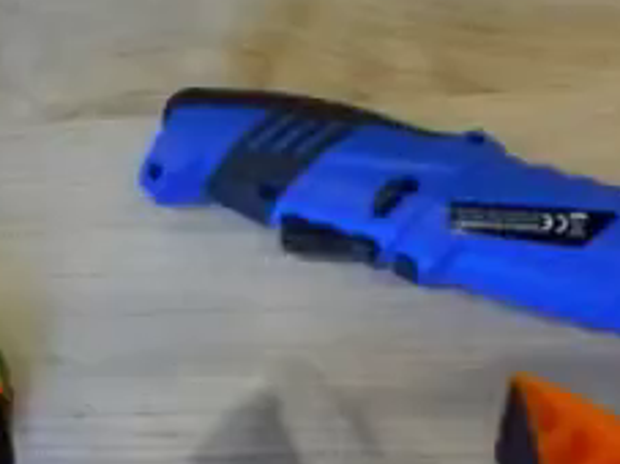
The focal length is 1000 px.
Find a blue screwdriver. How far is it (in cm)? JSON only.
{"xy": [381, 192], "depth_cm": 32.9}
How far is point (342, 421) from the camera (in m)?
0.363
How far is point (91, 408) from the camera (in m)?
0.379
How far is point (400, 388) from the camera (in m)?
0.360
